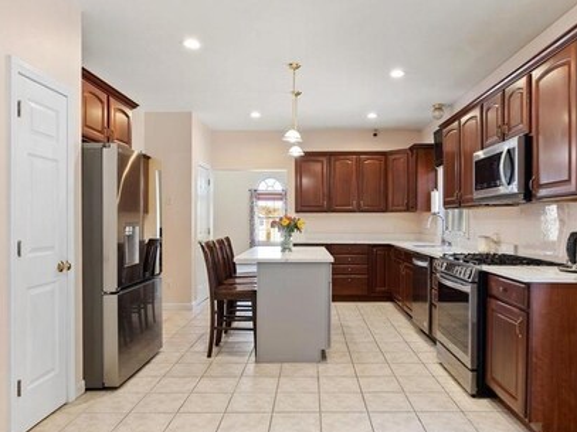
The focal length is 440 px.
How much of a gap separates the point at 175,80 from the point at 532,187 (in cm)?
359

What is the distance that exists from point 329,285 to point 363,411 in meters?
1.25

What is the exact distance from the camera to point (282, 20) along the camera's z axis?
327 cm

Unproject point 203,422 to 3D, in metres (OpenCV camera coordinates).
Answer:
(-0.51, 1.25, 2.65)

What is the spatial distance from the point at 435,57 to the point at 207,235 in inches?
170

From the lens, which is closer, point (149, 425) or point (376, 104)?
point (149, 425)

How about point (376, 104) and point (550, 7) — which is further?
point (376, 104)

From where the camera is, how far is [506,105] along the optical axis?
10.4 feet

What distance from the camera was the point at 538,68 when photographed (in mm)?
2740

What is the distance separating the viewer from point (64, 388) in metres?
2.95

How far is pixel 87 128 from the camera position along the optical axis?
3.45 metres

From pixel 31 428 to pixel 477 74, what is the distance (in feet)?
15.4

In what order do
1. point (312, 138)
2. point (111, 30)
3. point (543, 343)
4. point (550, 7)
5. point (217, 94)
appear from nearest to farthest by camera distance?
1. point (543, 343)
2. point (550, 7)
3. point (111, 30)
4. point (217, 94)
5. point (312, 138)

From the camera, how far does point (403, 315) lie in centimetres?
551

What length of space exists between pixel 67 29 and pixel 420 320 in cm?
401

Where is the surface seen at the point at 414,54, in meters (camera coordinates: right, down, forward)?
(1.14, -1.45, 3.89)

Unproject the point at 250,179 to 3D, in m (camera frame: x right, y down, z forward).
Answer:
(-0.79, -0.78, 9.35)

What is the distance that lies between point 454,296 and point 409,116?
3.60 metres

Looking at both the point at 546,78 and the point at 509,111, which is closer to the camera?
the point at 546,78

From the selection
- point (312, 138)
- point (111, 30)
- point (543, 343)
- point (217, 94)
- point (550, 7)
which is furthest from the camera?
point (312, 138)

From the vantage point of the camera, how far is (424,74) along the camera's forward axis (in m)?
4.40

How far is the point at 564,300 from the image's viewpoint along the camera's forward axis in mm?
2297

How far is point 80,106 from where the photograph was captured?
3172mm
